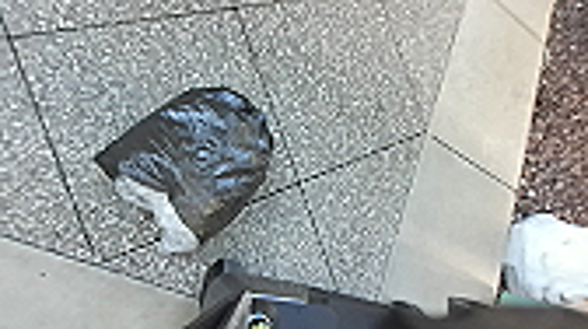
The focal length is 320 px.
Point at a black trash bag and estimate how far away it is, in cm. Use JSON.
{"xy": [183, 162], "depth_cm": 67.3}
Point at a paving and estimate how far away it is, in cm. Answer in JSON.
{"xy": [358, 71], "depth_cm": 114.4}
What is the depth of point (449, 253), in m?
1.222
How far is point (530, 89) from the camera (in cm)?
160.9
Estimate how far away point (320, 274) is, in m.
0.979
